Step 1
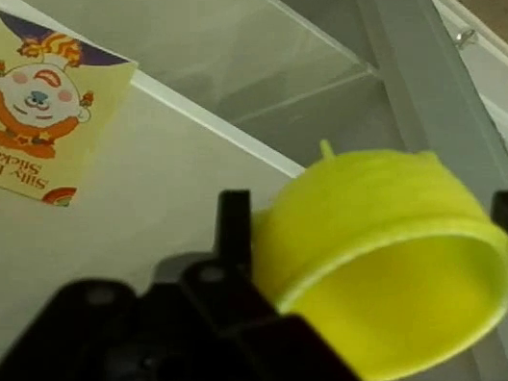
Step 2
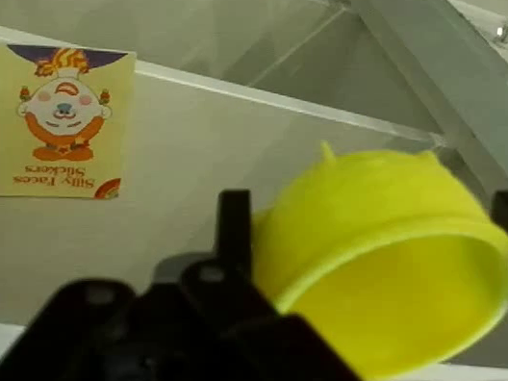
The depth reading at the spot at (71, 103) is 547 millimetres.
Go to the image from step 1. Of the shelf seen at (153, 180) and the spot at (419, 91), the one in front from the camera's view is the shelf seen at (153, 180).
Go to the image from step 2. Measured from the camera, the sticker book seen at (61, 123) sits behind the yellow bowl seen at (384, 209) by 407 millimetres.
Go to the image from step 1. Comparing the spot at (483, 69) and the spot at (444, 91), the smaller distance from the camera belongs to the spot at (444, 91).
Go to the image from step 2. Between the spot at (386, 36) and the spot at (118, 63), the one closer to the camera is the spot at (118, 63).
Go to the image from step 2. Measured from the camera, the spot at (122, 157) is 593 millimetres away.
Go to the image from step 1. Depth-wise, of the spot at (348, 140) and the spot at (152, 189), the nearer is the spot at (152, 189).
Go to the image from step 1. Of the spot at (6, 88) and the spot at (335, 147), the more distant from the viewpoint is the spot at (335, 147).
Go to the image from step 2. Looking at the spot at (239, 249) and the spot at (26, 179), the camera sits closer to the spot at (239, 249).
